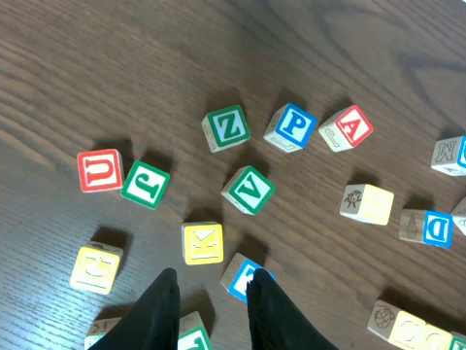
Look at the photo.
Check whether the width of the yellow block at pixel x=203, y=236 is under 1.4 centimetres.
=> no
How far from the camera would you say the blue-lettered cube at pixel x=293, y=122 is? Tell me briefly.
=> Around 26.9 centimetres.
